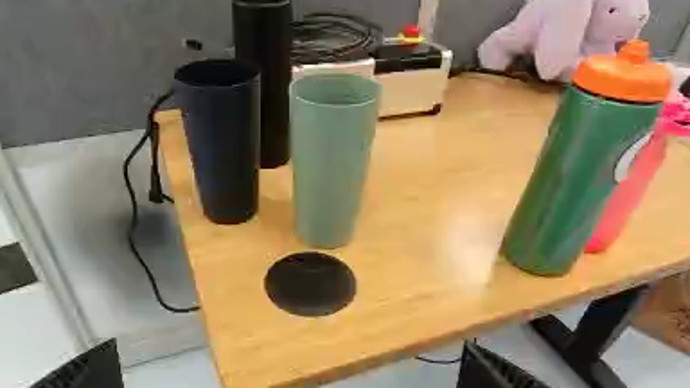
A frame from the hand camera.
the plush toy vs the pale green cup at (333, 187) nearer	the pale green cup
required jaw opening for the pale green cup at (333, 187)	3.0 inches
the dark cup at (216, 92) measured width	2.9 inches
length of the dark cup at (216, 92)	7.0 inches
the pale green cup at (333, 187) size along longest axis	7.1 inches
